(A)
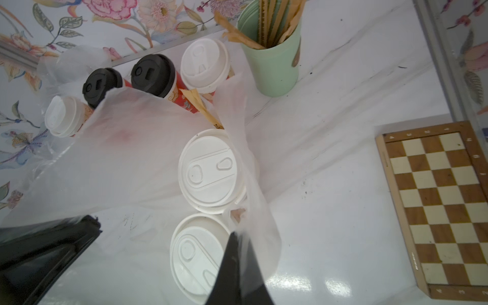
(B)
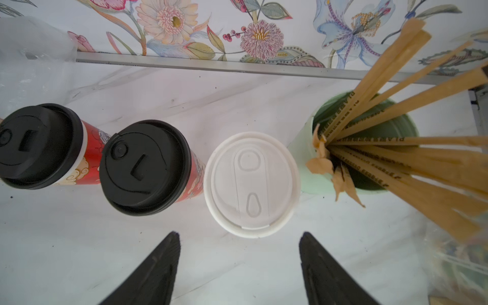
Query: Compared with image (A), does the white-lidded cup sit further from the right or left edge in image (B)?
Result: left
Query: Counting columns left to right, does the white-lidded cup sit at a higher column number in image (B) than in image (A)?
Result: yes
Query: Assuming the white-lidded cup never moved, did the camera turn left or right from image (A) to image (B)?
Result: left
